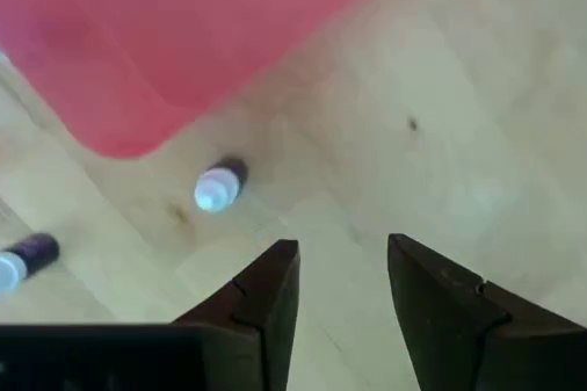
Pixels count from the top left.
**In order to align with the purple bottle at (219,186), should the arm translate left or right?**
left

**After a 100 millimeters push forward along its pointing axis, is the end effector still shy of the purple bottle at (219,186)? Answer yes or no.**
no

